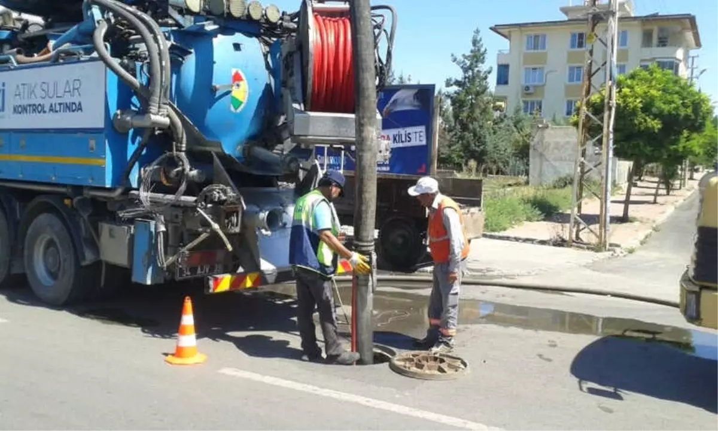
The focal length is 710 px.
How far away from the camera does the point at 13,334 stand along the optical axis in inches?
264

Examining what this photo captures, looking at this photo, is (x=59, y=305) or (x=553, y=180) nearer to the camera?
(x=59, y=305)

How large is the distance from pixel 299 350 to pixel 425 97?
7.90 metres

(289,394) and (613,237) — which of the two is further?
(613,237)

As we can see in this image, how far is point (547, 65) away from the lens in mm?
57875

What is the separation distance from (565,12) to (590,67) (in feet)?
163

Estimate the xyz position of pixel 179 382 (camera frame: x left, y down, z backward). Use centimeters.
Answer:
(138, 129, -547)

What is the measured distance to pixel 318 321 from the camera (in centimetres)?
775

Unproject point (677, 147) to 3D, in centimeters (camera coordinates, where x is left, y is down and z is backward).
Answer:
(-878, -187, -1955)

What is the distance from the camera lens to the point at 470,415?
4.86 meters

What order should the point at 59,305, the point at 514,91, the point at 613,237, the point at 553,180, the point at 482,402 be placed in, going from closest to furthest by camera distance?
1. the point at 482,402
2. the point at 59,305
3. the point at 613,237
4. the point at 553,180
5. the point at 514,91

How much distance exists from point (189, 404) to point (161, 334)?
2.18m

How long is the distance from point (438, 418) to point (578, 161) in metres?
11.2

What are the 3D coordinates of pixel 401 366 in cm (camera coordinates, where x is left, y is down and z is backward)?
(-35, 125, -587)

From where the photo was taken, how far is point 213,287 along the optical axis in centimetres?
664

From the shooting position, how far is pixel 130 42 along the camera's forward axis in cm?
724

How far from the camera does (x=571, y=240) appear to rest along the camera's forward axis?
15.2 m

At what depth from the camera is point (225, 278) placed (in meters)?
6.71

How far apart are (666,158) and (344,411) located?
58.3ft

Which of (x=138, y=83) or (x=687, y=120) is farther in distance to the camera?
(x=687, y=120)

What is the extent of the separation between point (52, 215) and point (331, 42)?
3.88 m

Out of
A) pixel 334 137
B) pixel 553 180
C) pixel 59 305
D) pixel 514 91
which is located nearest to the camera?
pixel 334 137

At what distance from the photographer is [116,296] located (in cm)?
855
